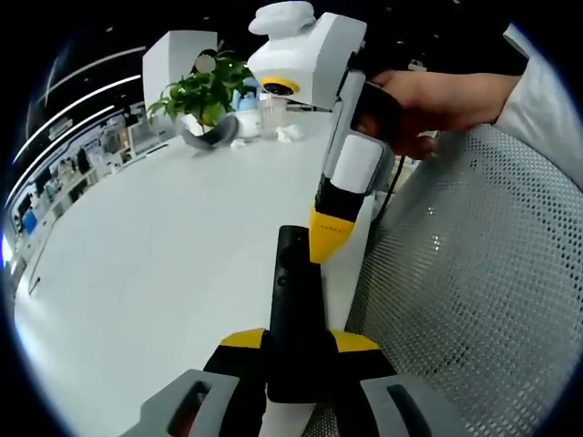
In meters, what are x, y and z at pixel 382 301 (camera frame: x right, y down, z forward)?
(0.067, 0.056, 0.146)

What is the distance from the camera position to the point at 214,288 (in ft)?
0.497

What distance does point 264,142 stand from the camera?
1.600 feet

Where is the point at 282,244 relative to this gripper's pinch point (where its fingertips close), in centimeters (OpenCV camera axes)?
(-1.4, -4.2, 4.2)

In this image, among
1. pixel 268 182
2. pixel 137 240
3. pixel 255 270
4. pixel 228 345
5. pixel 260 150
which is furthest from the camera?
pixel 260 150

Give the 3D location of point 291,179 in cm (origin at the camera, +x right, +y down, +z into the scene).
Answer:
(-1.7, -8.9, 30.3)

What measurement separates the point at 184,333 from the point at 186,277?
0.059 metres

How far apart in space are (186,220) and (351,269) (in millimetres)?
214

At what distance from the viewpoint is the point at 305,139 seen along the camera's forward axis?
0.499 m

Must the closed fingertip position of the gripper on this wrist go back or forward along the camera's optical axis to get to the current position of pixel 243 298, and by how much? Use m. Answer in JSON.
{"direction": "forward", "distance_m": 0.022}

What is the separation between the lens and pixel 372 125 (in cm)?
8.5

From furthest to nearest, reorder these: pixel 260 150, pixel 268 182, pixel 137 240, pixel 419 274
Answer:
pixel 260 150
pixel 268 182
pixel 137 240
pixel 419 274

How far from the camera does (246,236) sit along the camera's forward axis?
0.663 feet

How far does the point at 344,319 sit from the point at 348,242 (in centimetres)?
8.5

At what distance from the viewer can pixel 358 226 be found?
214 millimetres

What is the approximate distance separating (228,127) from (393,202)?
1.707ft

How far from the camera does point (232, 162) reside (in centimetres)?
37.8

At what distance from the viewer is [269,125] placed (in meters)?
0.470

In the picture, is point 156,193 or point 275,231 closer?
point 275,231

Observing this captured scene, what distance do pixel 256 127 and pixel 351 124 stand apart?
0.531 meters

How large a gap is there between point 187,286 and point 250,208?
0.418 feet

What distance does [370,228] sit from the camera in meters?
0.223

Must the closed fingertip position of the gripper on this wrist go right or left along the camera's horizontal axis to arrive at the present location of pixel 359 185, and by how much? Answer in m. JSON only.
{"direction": "right", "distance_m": 0.033}

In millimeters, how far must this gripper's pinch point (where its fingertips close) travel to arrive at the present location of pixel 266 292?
37

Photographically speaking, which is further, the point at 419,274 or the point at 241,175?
the point at 241,175

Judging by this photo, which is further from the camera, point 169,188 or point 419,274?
point 169,188

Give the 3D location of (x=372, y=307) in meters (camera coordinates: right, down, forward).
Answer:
(0.061, 0.063, 0.152)
